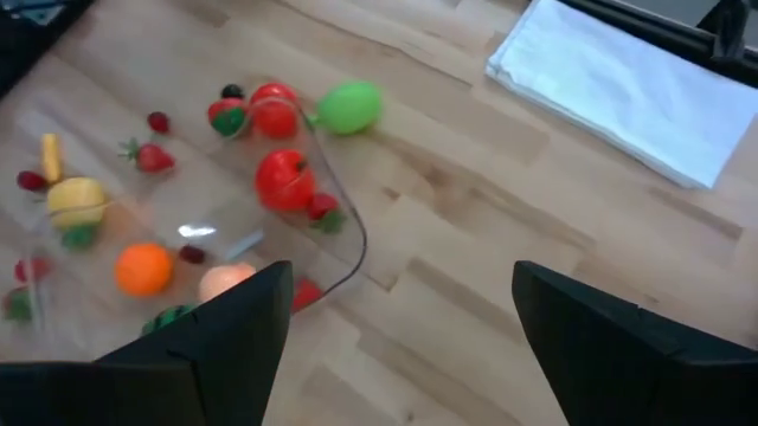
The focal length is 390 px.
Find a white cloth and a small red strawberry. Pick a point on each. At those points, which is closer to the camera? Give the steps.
White cloth: pixel (659, 105), depth ≈ 37.1 cm
Small red strawberry: pixel (154, 160), depth ≈ 41.7 cm
Depths: 37.1 < 41.7
Closer: white cloth
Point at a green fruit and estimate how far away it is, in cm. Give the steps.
Location: (348, 108)
Opposite edges: (316, 108), (381, 108)
Size in the image = 381 - 316 = 65 px
Actual size ≈ 6.6 cm
Distance from the camera = focal length * actual size / size in the image = 390 * 6.6 / 65 = 39.6 cm
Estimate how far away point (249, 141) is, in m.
0.431
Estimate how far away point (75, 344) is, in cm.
38.9
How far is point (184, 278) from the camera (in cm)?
39.4
